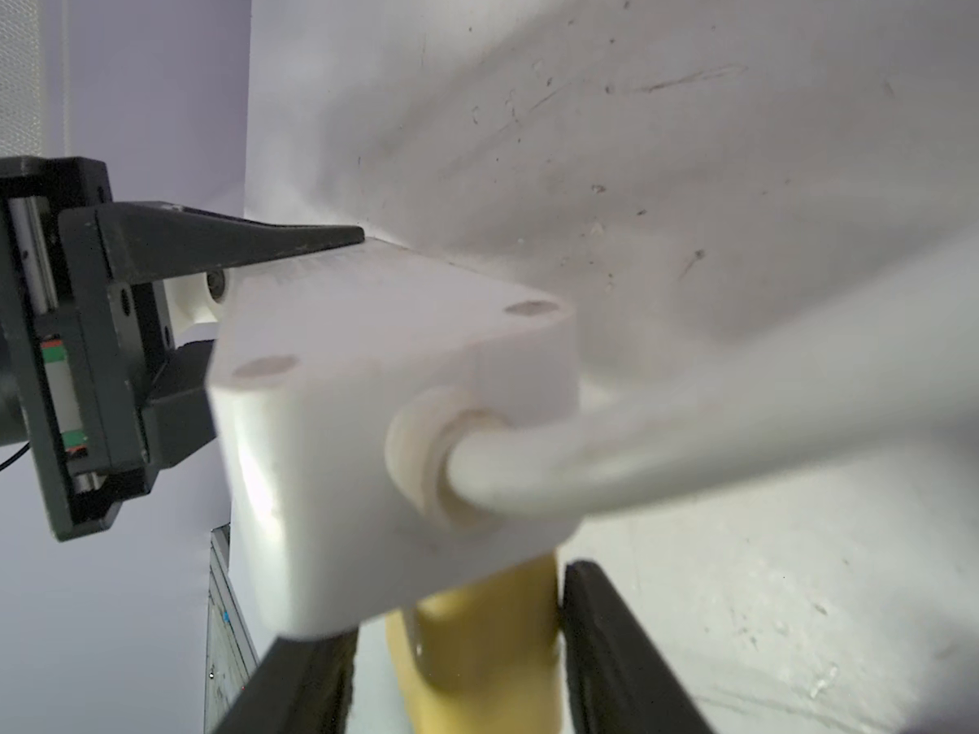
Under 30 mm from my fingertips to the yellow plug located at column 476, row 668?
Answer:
yes
